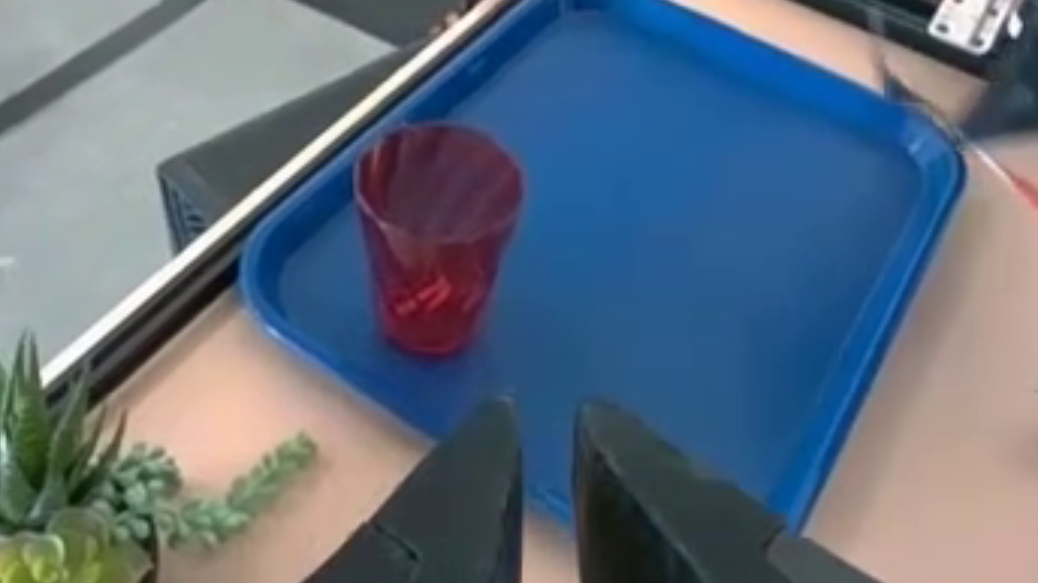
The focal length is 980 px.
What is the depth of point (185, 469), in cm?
52.6
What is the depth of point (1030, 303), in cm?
66.4
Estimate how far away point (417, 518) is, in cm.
7.5
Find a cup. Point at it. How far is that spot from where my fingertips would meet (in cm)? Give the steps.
Where the fingertips would meet: pixel (550, 442), depth ≈ 11.0 cm
Cup: pixel (439, 182), depth ≈ 55.8 cm
Ahead = object depth - fingertip depth = 55.8 - 11.0 = 44.8 cm
Right of the fingertips ≈ -2.2 cm
Down from the fingertips ≈ -6.9 cm
Total distance = √(ahead² + right² + down²) = √(44.8² + (-2.2)² + (-6.9)²) = 45.4 cm
